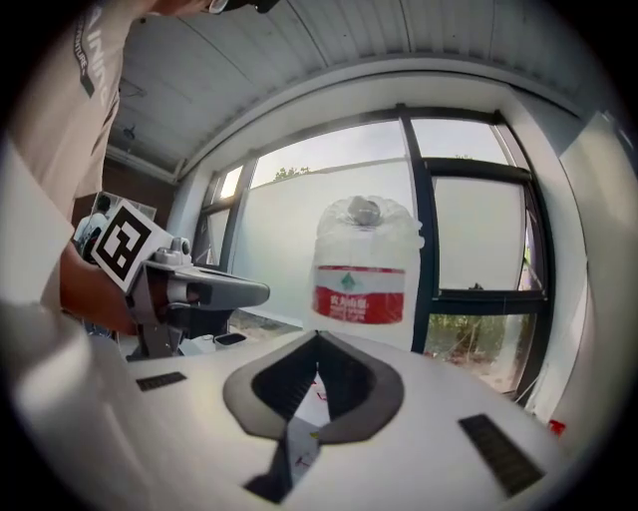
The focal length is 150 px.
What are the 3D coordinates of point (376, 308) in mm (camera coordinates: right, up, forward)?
(97, -92, 242)

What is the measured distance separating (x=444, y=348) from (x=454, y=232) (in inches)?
27.73

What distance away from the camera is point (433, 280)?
0.68m

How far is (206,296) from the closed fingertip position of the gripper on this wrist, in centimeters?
11.9

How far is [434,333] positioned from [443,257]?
0.45 meters

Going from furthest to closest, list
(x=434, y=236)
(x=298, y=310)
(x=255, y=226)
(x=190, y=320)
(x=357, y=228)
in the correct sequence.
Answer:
(x=255, y=226) > (x=298, y=310) > (x=434, y=236) > (x=357, y=228) > (x=190, y=320)

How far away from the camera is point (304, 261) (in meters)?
1.08

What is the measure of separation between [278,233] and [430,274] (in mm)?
1108

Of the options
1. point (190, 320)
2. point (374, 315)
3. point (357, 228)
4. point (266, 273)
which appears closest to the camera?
point (190, 320)

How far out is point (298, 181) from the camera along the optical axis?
1.23 metres

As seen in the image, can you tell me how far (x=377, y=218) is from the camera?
26.8cm

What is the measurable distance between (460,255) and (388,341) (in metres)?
0.83

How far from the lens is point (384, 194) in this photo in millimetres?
915

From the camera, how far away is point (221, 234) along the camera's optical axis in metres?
1.65

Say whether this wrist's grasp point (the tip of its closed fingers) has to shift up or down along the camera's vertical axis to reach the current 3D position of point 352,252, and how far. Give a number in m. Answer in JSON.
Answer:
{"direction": "up", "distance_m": 0.060}

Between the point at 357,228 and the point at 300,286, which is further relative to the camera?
the point at 300,286

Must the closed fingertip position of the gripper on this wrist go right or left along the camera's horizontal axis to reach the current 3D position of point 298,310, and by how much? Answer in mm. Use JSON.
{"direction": "left", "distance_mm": 149}

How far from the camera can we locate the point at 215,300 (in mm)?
141

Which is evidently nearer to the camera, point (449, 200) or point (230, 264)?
point (449, 200)

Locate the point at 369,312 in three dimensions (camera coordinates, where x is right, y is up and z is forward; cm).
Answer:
(8.5, -9.8, 24.2)

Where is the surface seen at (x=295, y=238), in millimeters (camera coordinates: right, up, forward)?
(-189, 136, 1142)

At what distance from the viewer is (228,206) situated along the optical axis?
159.5 cm

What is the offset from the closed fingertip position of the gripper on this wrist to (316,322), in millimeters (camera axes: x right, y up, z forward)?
(-1, -88, 192)

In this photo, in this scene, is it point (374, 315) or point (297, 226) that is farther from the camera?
point (297, 226)

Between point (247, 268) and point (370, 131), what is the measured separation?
1655mm

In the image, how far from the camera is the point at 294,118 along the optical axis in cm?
114.7

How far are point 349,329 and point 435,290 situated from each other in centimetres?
69.0
